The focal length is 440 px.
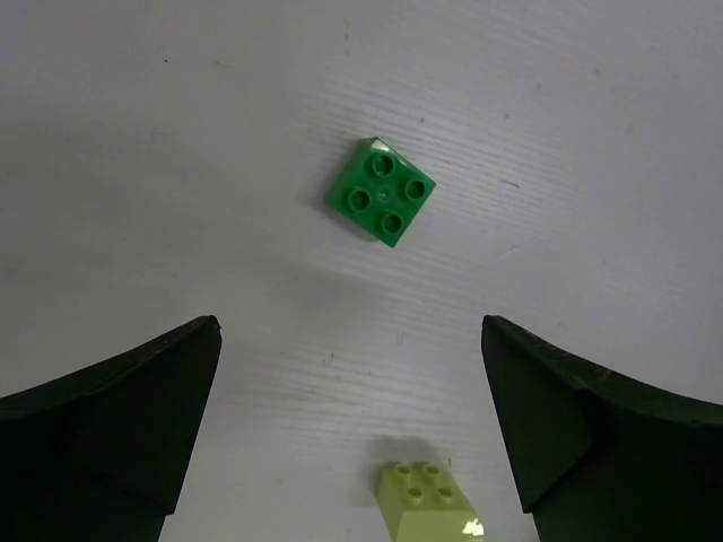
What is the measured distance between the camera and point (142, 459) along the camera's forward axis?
0.329ft

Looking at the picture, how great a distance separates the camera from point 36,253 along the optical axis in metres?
0.163

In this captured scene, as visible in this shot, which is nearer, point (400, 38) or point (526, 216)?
point (400, 38)

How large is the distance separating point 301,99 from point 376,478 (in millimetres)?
184

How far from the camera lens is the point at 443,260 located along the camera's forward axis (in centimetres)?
20.5

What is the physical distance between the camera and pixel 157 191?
16.8 cm

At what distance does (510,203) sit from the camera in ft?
0.675

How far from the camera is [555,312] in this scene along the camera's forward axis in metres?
0.228

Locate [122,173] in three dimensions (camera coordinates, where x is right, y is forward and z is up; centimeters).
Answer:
(-9.0, 16.3, 3.9)

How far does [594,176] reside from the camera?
213 millimetres

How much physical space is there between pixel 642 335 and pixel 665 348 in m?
0.021

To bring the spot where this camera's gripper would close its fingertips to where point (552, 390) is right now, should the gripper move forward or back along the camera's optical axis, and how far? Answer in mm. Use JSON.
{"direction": "back", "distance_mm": 55}

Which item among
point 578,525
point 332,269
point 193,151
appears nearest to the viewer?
point 578,525

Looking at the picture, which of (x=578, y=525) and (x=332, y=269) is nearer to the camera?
(x=578, y=525)

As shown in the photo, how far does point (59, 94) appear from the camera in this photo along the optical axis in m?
0.153

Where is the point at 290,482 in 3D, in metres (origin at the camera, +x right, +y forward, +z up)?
(-0.036, 0.214, -0.100)

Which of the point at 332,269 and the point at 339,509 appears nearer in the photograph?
the point at 332,269

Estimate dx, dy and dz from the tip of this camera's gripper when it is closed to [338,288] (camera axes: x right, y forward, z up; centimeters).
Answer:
(-0.6, 4.6, 1.1)

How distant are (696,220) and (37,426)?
11.39 inches

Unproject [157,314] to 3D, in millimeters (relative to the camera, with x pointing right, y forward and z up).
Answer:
(-84, 179, -15)

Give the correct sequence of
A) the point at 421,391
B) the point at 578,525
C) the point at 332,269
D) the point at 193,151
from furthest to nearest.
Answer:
1. the point at 421,391
2. the point at 332,269
3. the point at 193,151
4. the point at 578,525

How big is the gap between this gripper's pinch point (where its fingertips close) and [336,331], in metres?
0.052

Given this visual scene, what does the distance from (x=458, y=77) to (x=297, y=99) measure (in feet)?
0.225

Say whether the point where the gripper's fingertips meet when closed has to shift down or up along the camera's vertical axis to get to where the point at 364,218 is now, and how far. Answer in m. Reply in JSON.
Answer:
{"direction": "up", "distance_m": 0.039}

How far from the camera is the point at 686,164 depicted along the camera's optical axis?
225 mm

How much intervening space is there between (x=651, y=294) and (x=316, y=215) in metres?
0.189

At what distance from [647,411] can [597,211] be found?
175 millimetres
